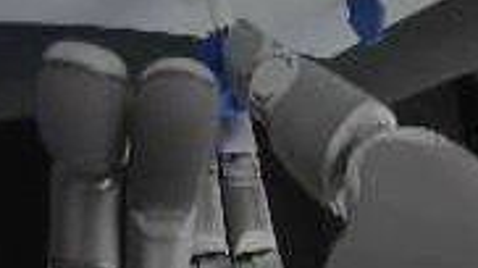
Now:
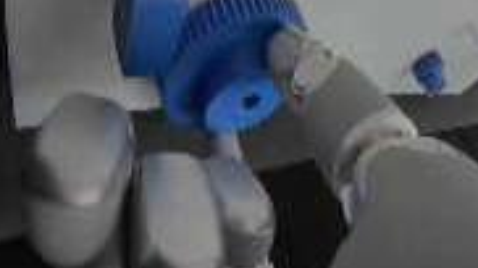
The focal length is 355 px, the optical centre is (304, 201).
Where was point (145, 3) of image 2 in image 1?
moved
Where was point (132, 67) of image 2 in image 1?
moved
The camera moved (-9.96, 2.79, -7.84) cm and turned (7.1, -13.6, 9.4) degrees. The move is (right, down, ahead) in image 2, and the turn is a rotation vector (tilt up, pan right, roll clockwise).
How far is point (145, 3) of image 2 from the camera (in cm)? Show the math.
Match in image 1: it moved, so can't triangulate
Depth by eye: about 6.3 cm
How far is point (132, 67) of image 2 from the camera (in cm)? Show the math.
Match in image 1: it moved, so can't triangulate
Depth by eye: about 7.4 cm
